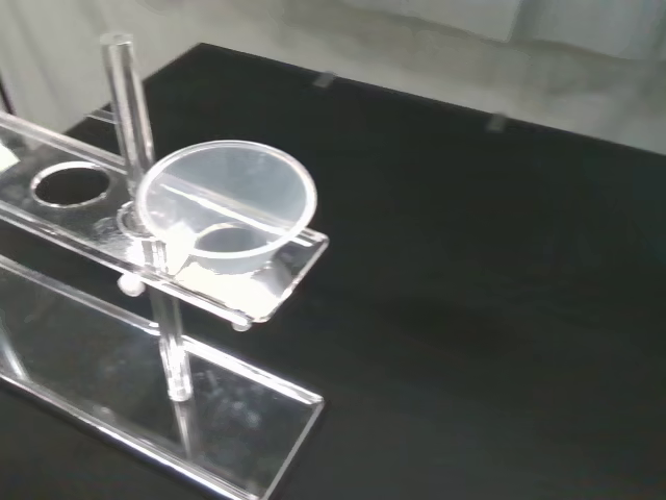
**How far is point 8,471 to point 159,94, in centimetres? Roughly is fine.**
54 cm

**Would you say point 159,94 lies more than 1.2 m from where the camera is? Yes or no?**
No

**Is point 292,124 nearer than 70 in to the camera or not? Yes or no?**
Yes

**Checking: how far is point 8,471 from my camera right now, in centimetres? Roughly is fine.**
44 cm

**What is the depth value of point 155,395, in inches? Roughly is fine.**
19 in

